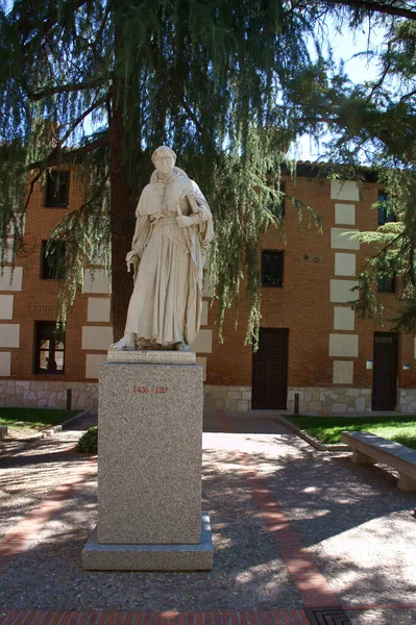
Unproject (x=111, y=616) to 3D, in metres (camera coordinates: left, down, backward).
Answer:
(0.60, 1.88, -3.21)

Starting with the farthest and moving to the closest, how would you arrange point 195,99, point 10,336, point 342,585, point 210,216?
point 10,336, point 195,99, point 210,216, point 342,585

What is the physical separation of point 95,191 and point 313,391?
33.3ft

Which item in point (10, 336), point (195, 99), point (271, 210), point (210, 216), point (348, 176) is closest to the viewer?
point (210, 216)

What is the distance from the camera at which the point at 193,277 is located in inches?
173

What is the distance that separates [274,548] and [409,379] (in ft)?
46.6

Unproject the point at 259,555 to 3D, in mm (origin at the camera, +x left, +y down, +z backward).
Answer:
(-418, 1994, -4254)

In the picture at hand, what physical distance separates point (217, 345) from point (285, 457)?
25.9 feet

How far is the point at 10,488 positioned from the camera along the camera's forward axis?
6.48 meters

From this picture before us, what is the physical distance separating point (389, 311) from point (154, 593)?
15.1 meters

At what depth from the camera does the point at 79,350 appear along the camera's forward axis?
1672 centimetres

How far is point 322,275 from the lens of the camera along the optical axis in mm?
17141

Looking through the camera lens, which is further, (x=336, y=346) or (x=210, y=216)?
(x=336, y=346)

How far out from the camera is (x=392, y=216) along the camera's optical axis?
58.4ft

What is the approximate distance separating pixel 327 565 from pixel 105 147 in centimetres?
809

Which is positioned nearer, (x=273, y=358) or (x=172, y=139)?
(x=172, y=139)

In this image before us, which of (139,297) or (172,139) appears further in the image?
(172,139)

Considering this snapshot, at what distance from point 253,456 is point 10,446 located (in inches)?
182

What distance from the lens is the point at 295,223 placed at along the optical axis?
56.1 feet

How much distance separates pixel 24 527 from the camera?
193 inches

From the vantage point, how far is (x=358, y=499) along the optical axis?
20.4 ft

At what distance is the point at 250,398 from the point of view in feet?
54.9

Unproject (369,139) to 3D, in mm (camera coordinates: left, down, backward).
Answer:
(-2408, -2587, -7738)
